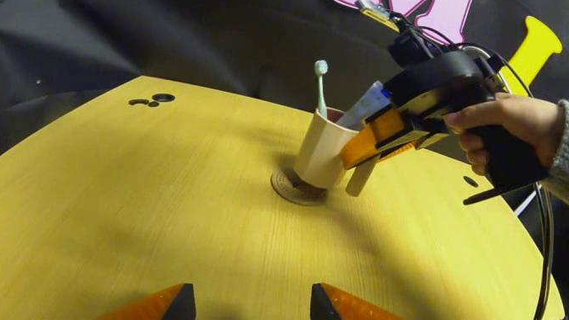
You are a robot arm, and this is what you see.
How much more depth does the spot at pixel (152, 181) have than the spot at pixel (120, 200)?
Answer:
Roughly 5.1 cm
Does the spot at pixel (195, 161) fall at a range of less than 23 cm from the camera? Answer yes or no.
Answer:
No
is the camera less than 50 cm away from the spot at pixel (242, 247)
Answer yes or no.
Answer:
Yes
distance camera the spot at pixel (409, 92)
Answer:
Roughly 22.3 cm
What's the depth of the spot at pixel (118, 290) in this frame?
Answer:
Roughly 18.4 cm
